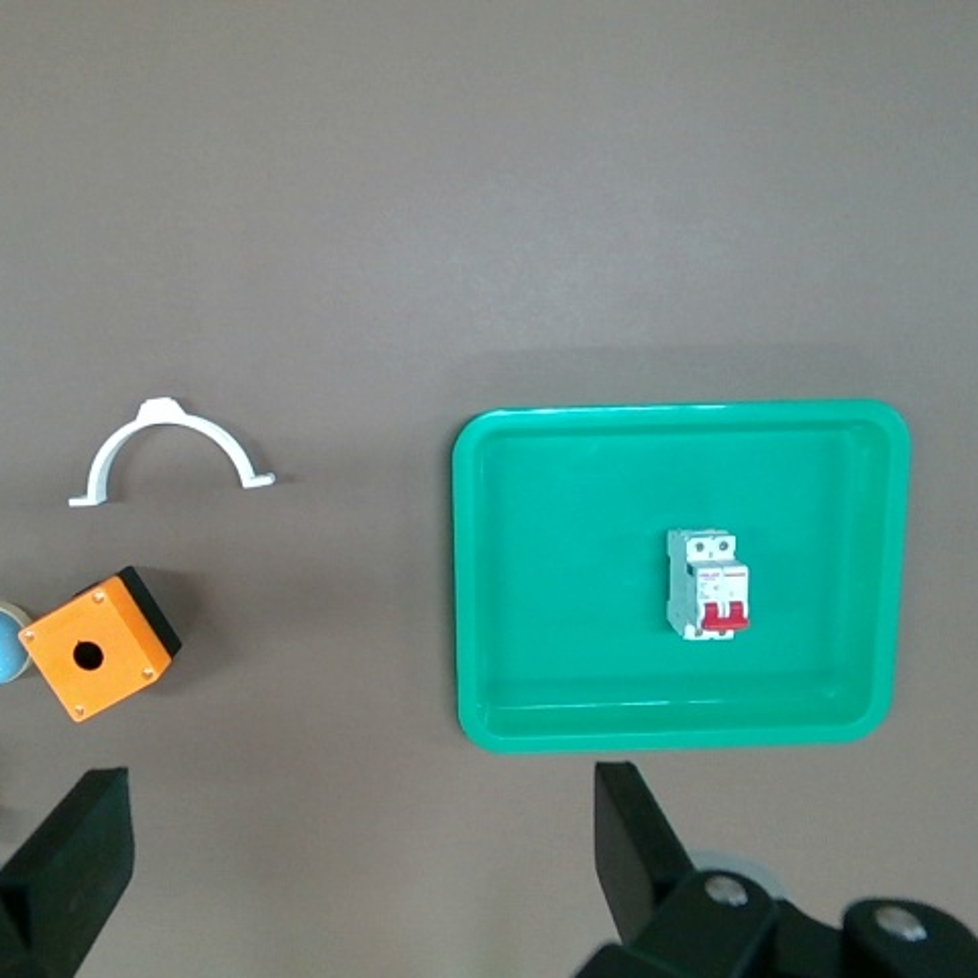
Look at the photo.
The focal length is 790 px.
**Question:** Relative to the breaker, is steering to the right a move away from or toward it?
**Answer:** toward

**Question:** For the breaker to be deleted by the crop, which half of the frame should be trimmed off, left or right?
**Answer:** right

